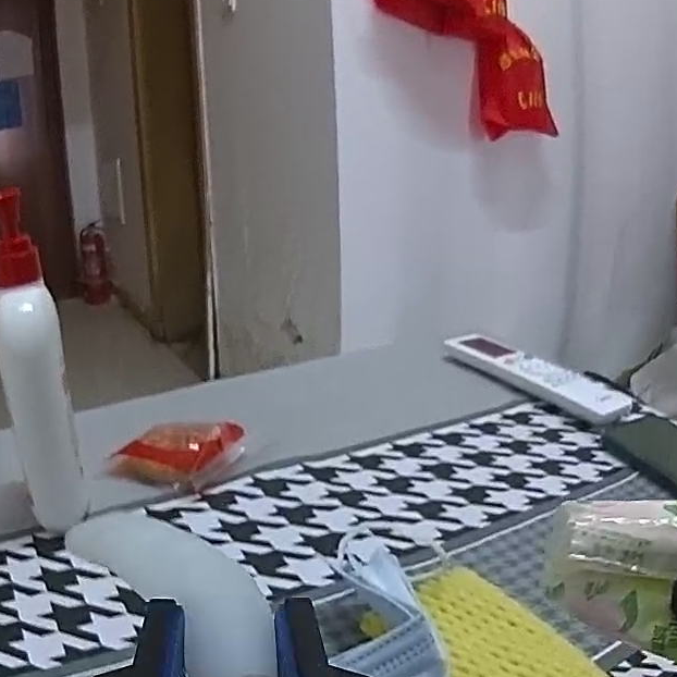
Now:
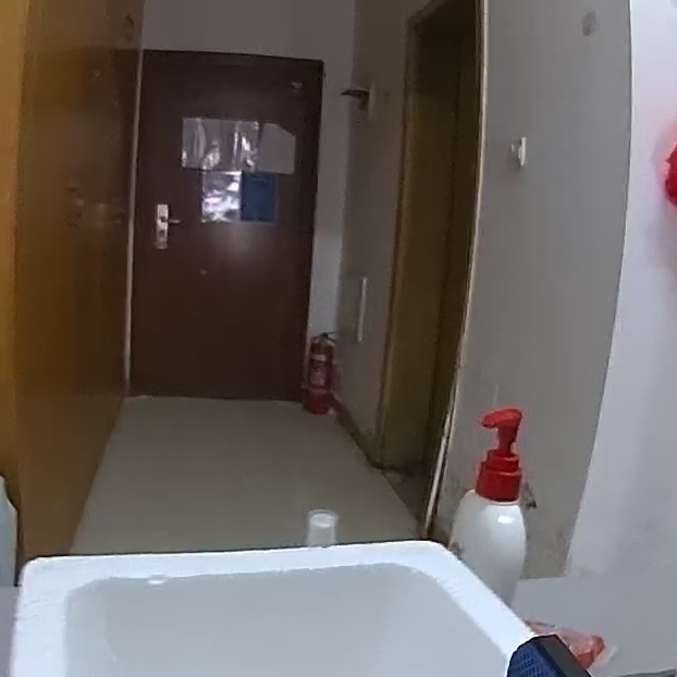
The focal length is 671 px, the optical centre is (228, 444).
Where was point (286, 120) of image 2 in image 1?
[20, 24]
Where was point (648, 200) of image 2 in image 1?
[356, 14]
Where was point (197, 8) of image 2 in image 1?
out of view
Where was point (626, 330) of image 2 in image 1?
[352, 145]
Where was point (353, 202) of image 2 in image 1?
[97, 90]
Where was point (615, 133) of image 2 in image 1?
out of view
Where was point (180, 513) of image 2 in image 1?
out of view
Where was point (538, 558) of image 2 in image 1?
hidden
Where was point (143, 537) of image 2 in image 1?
out of view
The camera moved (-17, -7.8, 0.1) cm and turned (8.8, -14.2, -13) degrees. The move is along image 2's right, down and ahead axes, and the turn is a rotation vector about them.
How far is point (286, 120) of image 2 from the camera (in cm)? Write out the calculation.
Match in image 1: (20, 24)
Lens distortion: too large to triangulate
Depth by eye ≈ 349.2 cm
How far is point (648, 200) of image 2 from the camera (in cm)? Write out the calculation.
Match in image 1: (356, 14)
Lens distortion: too large to triangulate
Depth by eye ≈ 117.3 cm
